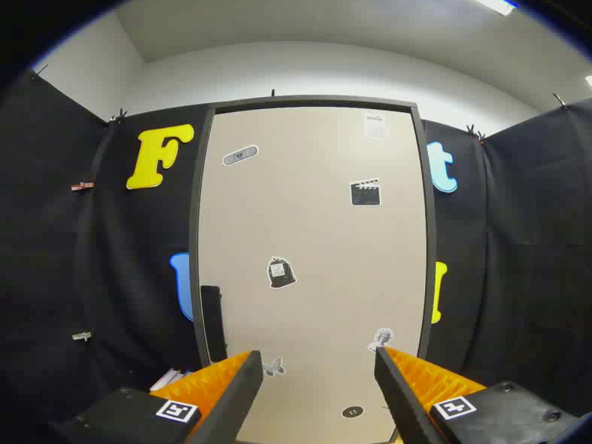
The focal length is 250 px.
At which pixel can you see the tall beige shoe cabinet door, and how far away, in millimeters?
[313,268], 363 millimeters

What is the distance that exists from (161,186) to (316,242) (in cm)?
73.7

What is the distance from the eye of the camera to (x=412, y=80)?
1117mm

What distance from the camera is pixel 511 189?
0.75m

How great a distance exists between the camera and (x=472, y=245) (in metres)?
0.84

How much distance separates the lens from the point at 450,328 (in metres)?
0.81

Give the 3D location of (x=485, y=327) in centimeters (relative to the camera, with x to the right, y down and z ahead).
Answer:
(84.7, 52.4, 76.3)

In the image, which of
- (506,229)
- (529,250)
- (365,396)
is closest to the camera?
(365,396)

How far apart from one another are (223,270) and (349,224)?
214 millimetres

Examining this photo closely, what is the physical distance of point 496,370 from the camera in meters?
0.62

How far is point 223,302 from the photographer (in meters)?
0.36

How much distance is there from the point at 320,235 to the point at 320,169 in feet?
0.39

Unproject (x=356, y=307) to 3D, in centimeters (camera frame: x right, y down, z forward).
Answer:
(9.2, 14.9, 34.8)

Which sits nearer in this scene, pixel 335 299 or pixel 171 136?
pixel 335 299

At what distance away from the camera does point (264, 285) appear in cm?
36.4

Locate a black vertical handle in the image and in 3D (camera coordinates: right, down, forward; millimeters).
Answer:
(212,321), at (-138, 178, 350)

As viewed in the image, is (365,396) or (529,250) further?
(529,250)

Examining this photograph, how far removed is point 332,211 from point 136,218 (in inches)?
30.63

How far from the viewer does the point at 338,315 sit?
0.35 meters
